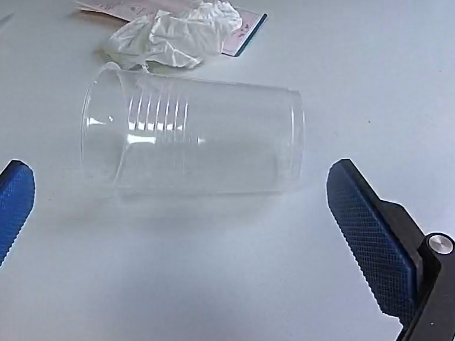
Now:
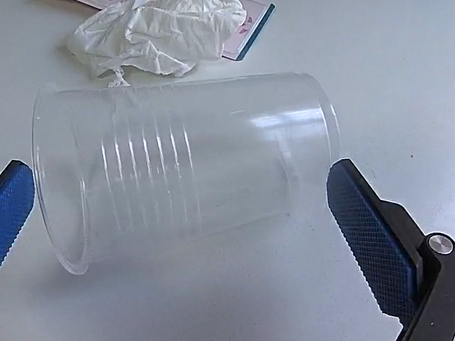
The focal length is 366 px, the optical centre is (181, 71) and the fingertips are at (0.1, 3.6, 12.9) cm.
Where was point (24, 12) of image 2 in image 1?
[66, 25]
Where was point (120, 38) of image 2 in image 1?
[145, 41]
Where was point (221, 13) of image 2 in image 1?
[221, 20]
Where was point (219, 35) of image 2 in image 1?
[219, 35]
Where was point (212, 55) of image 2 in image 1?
[215, 51]
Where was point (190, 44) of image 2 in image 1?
[197, 43]
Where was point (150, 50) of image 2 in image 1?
[168, 48]
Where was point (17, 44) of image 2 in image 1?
[62, 49]
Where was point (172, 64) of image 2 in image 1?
[185, 59]
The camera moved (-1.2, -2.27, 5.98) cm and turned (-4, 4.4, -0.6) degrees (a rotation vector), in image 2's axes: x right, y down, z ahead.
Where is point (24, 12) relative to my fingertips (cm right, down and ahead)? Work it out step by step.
Same point in image 1: (66, 25)
Lens distortion: too large to triangulate
Depth by eye ≈ 27.4 cm
Right of the camera ≈ -12.7 cm
Down from the camera ≈ -4.8 cm
From the fingertips = (right, down, depth) - fingertips = (-12.7, -4.8, 27.4) - (0.1, 3.6, 12.9) = (-12.8, -8.4, 14.5) cm
Between the fingers? no
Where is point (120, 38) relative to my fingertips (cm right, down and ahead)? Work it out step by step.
Same point in image 1: (145, 41)
Lens distortion: small
Without the rotation = (145, 41) rotated by (4, -4.4, 0.6) degrees = (116, 14)
Disparity in y = 14 - 38 = -24 px
Pixels from centre = 14 - 71 = -57 px
Depth = (focal length × move down - pixels from centre × move ahead) / disparity = (366 × (-2.27) - (-57) × 5.98) / (-24) = (-830.82 - (-340.86)) / (-24) = -489.96 / (-24) = 20.4 cm
Right of the camera = (x - centre x) × depth / focal length = (120 - 181) × 20.4 / 366 = -3.4 cm
Down from the camera = (y - centre y) × depth / focal length = (38 - 71) × 20.4 / 366 = -1.8 cm
From the fingertips = (right, down, depth) - fingertips = (-3.4, -1.8, 20.4) - (0.1, 3.6, 12.9) = (-3.5, -5.4, 7.5) cm
Between the fingers? no
